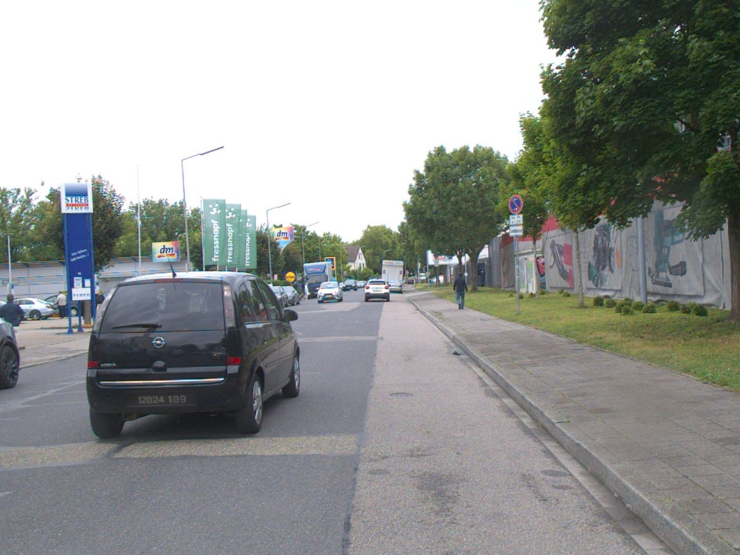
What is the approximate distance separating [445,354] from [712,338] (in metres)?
5.38

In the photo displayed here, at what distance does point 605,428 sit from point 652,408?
2.97 feet

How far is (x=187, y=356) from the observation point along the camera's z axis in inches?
299

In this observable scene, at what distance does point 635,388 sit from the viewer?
976 centimetres

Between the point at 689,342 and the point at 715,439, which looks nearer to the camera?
the point at 715,439

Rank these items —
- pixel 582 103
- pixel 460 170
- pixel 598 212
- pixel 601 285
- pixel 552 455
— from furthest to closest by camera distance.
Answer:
pixel 460 170 → pixel 601 285 → pixel 598 212 → pixel 582 103 → pixel 552 455

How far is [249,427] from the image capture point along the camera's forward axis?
7.92 meters

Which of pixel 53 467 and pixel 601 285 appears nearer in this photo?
pixel 53 467

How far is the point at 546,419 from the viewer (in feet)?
29.4

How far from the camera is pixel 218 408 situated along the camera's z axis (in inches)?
303

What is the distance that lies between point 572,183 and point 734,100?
4.29 meters

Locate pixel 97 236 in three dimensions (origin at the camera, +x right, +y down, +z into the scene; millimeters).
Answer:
(-12726, -1850, 39281)

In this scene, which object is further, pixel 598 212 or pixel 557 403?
pixel 598 212

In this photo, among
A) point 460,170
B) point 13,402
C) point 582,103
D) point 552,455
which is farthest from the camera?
point 460,170

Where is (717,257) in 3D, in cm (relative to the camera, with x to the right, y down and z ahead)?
(958, -52, 2247)

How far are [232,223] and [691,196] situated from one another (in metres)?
43.2

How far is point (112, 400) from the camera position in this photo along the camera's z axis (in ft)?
25.1

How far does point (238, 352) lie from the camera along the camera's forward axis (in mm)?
7800

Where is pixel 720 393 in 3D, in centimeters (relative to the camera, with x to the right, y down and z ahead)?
(382, 121, 889)

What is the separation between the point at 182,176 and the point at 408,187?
2156 cm

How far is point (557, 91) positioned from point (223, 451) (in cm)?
1136

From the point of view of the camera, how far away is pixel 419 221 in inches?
2332

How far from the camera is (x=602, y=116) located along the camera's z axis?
14.9 meters
